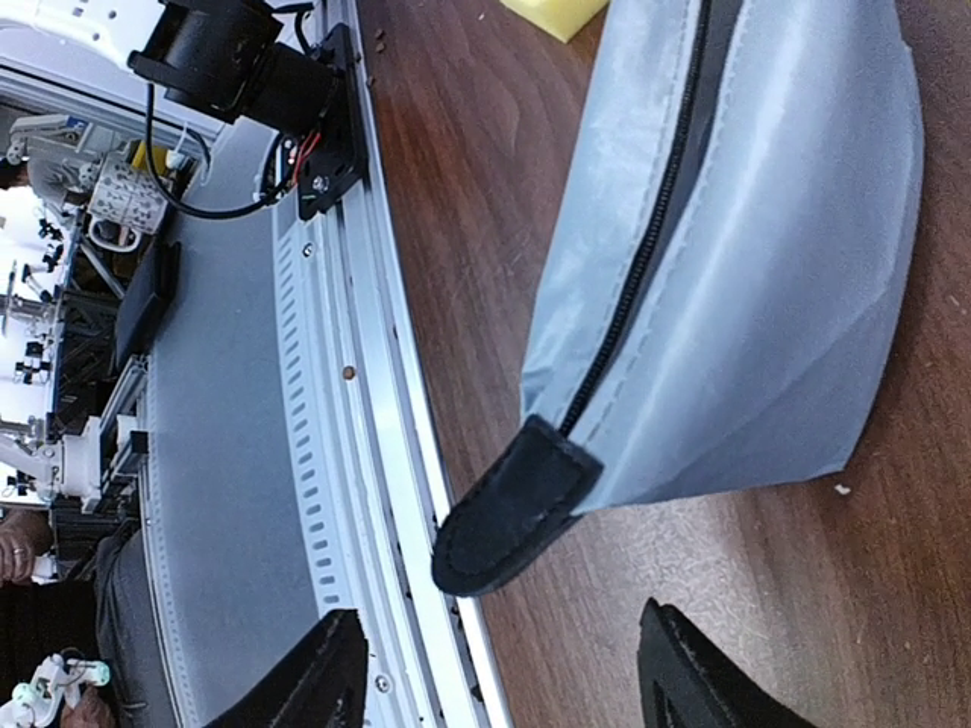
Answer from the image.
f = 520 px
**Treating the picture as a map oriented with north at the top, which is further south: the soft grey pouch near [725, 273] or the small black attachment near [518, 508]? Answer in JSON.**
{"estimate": "the small black attachment"}

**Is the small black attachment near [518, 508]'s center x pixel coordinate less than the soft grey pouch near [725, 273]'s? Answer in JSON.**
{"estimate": "yes"}

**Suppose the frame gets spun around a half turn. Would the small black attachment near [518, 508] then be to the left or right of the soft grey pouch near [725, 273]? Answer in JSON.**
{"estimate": "right"}

